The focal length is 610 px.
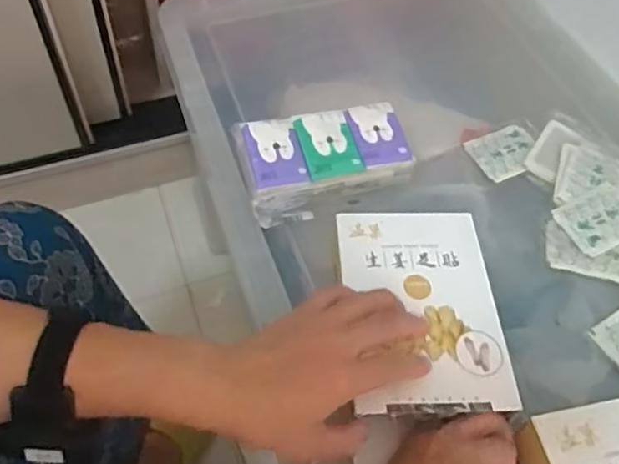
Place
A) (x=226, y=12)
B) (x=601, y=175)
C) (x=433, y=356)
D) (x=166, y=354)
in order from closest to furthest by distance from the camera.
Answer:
(x=166, y=354) < (x=433, y=356) < (x=601, y=175) < (x=226, y=12)

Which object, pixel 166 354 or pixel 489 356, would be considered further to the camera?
pixel 489 356

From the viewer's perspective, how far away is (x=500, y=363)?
47.2 cm

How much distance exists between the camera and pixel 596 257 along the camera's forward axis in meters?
0.58

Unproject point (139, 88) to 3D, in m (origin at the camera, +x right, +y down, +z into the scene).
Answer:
(-0.281, -0.241, 1.001)

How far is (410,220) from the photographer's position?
0.54m

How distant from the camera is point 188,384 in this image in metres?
0.39

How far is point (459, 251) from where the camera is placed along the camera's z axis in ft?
1.73

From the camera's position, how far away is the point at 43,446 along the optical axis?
42.0 cm

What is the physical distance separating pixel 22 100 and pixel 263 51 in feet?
1.22

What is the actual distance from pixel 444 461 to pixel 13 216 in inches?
13.69

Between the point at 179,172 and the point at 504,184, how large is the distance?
61.0 cm

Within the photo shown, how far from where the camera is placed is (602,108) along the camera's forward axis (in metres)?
0.71

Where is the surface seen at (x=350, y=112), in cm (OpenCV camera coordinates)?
(4.2, -12.3, 60.4)

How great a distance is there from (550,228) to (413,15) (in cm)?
37.0

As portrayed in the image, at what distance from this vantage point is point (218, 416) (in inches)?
15.52

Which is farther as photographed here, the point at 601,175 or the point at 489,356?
the point at 601,175

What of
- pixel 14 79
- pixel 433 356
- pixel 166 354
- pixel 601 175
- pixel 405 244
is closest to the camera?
pixel 166 354

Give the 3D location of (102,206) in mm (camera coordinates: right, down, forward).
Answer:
(-348, -49, 1046)

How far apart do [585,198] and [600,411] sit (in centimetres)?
24.1

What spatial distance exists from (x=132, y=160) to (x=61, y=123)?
0.413 feet

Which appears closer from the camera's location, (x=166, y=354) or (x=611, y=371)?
(x=166, y=354)

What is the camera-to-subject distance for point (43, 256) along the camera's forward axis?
17.79 inches
